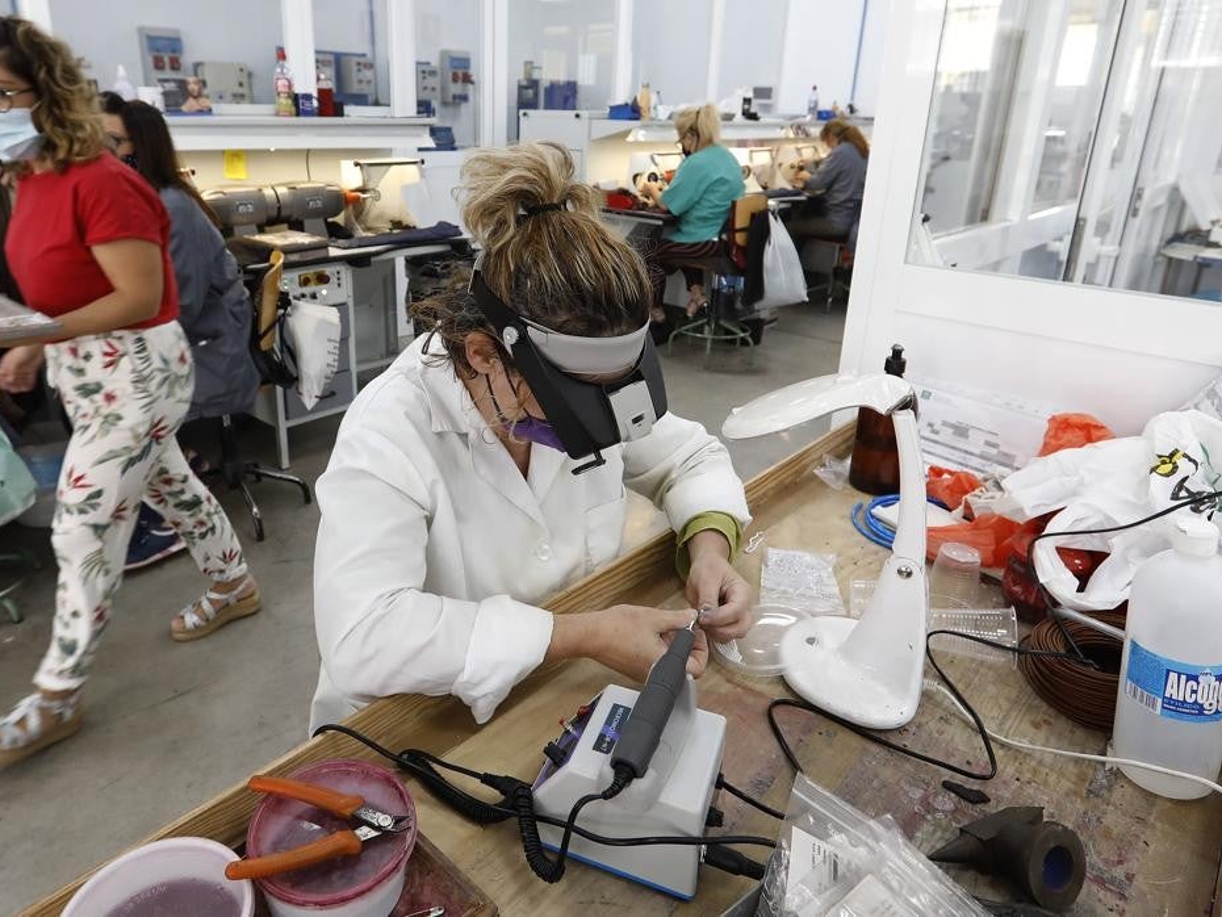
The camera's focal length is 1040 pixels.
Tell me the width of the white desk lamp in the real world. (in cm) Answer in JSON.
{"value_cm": 16.2}

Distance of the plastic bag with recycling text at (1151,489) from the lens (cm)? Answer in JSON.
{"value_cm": 123.9}

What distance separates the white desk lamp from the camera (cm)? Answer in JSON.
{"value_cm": 108.7}

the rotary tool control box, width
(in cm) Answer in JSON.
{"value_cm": 15.5}

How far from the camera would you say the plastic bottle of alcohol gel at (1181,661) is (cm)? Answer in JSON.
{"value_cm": 95.0}

